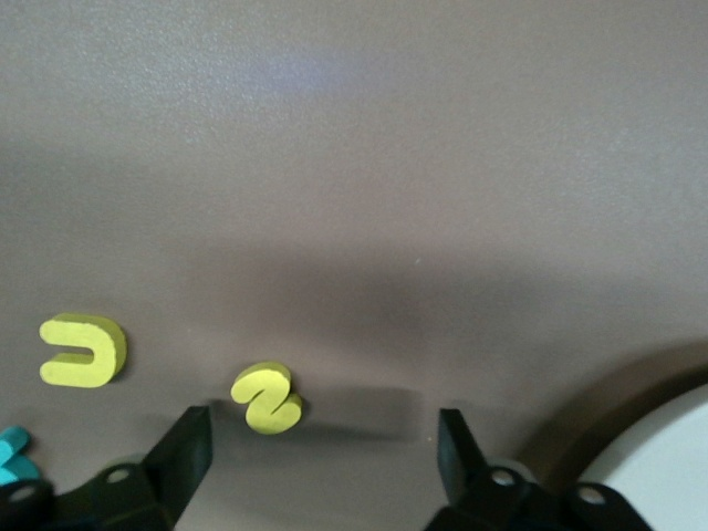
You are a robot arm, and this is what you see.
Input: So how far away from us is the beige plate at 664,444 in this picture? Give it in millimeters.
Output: 142
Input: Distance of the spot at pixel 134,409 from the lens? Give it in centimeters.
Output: 15.4
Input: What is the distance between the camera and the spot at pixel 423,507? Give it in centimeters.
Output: 17.0
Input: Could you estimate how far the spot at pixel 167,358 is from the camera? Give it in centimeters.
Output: 15.1
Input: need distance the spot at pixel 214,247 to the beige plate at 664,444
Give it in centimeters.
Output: 16.5
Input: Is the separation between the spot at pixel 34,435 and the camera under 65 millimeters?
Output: no
